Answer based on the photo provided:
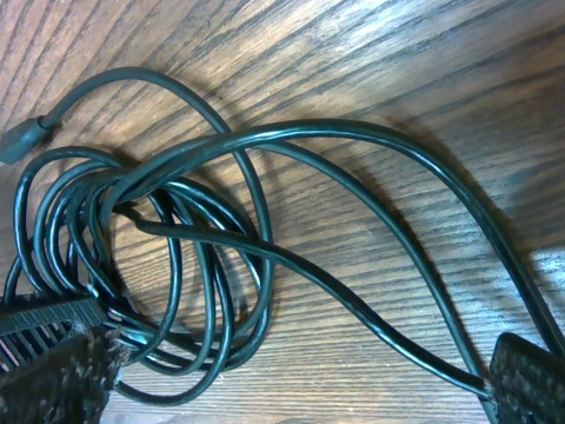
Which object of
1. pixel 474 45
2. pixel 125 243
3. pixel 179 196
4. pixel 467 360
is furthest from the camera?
pixel 125 243

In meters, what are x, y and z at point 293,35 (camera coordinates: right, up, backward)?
(0.003, 0.049, -0.107)

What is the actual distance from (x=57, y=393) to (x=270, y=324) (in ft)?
0.338

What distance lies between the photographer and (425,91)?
0.097 m

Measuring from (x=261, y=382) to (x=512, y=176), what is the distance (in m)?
0.153

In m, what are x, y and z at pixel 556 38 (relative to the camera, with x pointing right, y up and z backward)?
(0.060, 0.038, -0.079)

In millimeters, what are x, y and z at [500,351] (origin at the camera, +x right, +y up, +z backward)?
(52, -33, -87)

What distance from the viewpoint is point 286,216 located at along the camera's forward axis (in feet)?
0.450

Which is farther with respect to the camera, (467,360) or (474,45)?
(467,360)

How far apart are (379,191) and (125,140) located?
10.5 centimetres

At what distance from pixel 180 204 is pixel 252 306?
0.055 meters

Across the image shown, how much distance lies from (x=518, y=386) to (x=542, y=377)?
0.010m

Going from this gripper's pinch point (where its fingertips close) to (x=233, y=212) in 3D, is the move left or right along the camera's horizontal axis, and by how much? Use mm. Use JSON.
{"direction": "left", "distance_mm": 24}

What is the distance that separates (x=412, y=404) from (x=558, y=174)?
0.353ft

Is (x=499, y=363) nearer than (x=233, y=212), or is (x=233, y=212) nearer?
(x=499, y=363)

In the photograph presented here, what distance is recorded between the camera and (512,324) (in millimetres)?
115

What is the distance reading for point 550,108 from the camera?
0.085m

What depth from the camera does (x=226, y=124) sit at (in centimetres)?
12.9

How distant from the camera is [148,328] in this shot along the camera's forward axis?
0.205 meters

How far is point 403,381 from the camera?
0.147 metres

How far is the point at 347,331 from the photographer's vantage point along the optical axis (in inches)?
5.87

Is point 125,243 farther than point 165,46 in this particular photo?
Yes

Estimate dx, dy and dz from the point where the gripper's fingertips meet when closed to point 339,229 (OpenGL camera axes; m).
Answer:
(0.013, 0.029, -0.034)

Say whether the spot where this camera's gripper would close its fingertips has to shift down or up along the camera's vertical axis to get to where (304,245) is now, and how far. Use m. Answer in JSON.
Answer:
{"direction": "up", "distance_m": 0.022}

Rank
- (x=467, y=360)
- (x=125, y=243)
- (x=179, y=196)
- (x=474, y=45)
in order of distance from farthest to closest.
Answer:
1. (x=125, y=243)
2. (x=179, y=196)
3. (x=467, y=360)
4. (x=474, y=45)

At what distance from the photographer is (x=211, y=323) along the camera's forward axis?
0.550ft

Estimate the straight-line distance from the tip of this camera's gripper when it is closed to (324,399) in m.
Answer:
0.098
